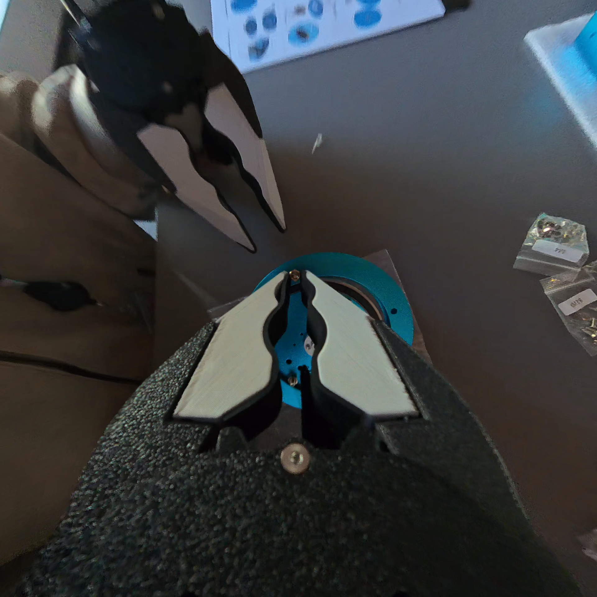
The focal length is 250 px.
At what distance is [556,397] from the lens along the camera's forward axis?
0.18m

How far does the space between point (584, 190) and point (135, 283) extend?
0.47 meters

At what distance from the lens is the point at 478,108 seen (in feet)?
0.85

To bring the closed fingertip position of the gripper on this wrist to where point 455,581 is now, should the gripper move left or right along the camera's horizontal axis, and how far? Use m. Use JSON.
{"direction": "right", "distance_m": 0.024}

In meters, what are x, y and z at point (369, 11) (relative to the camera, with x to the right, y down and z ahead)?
(0.090, -0.360, 0.315)

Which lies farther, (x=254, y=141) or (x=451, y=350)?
(x=451, y=350)

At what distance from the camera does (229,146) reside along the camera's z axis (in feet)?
0.59

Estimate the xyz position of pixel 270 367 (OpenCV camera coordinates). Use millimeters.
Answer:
(-9, 21, 77)

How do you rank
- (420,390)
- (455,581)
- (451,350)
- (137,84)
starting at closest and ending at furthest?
(455,581) < (420,390) < (137,84) < (451,350)

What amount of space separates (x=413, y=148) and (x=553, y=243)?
151mm

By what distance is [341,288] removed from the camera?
6.31 inches

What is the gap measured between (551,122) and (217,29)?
0.43 metres

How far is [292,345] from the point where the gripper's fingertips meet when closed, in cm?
4.7

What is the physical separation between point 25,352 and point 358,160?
34.3 cm

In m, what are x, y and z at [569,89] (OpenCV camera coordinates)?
(0.263, -0.203, 0.244)

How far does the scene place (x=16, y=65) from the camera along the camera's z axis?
1485mm

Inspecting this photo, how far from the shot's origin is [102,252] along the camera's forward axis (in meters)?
0.27

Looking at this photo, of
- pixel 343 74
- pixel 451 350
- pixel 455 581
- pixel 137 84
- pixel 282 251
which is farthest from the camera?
pixel 343 74

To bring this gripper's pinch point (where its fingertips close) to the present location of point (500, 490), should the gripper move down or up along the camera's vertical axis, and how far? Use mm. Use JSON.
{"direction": "down", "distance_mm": 54}

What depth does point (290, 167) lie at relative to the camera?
0.905ft

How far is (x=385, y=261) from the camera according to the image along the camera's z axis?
0.760 ft

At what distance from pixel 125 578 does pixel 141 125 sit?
21.2 centimetres

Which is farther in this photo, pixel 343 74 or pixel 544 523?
pixel 343 74

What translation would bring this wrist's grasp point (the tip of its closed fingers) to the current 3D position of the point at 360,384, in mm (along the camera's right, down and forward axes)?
(18, 40, -81)

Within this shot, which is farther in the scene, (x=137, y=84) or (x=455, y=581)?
(x=137, y=84)

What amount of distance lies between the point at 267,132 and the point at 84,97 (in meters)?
0.17

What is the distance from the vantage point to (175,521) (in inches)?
1.70
